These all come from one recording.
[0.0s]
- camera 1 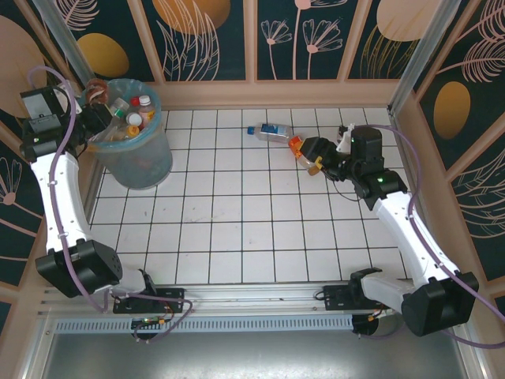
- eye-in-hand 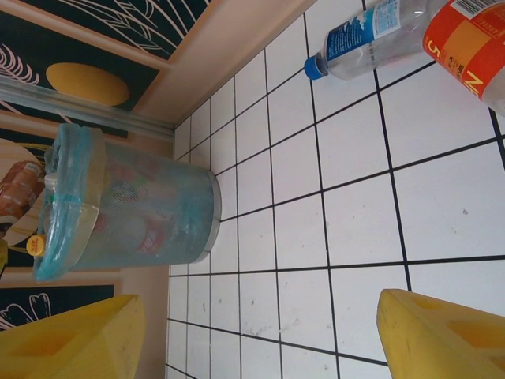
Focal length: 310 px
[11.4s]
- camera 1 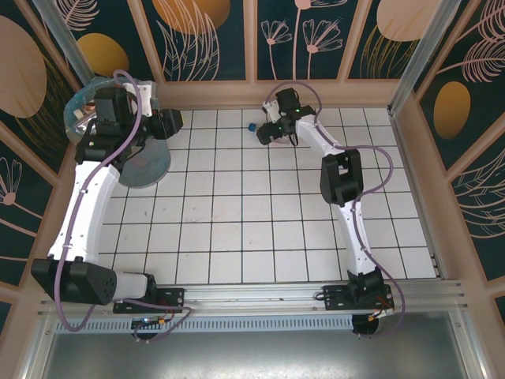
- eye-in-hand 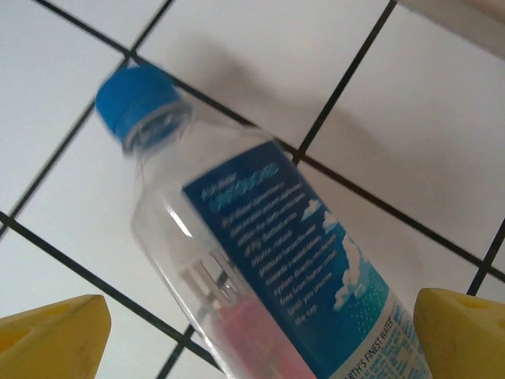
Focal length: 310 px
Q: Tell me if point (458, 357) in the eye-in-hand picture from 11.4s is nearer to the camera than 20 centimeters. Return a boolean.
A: True
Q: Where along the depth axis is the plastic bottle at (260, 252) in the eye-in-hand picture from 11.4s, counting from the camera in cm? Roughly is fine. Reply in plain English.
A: Estimated at 9 centimeters.
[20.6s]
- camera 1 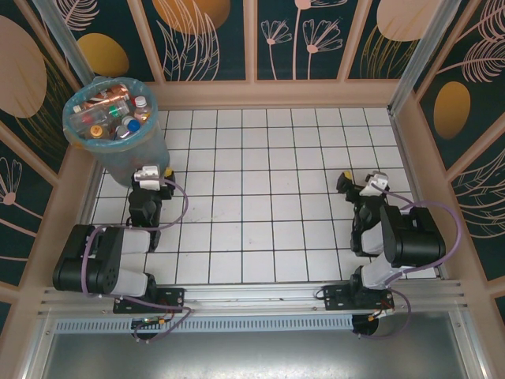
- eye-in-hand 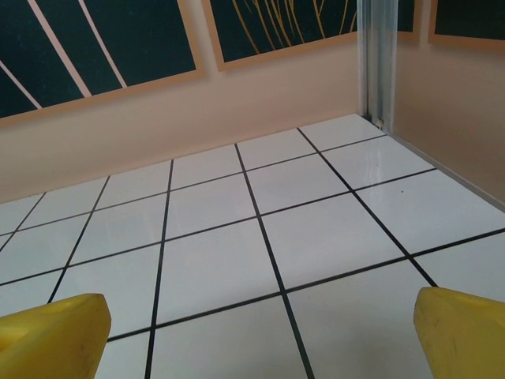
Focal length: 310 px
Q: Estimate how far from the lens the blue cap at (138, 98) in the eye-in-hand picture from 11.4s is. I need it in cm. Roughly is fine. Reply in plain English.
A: That's 12 centimeters.
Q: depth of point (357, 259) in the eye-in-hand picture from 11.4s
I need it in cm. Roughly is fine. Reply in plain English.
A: Roughly 9 centimeters from the viewpoint.
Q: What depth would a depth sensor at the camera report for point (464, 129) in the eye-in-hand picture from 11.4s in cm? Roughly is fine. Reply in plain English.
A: That's 15 centimeters.
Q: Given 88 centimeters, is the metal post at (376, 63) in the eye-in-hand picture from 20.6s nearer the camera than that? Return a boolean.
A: True
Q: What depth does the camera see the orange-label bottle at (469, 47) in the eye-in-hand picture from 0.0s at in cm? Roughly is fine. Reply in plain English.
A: Around 24 centimeters.
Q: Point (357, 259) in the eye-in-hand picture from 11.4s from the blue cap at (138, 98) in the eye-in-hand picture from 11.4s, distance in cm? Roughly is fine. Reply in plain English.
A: Straight line: 10 centimeters.
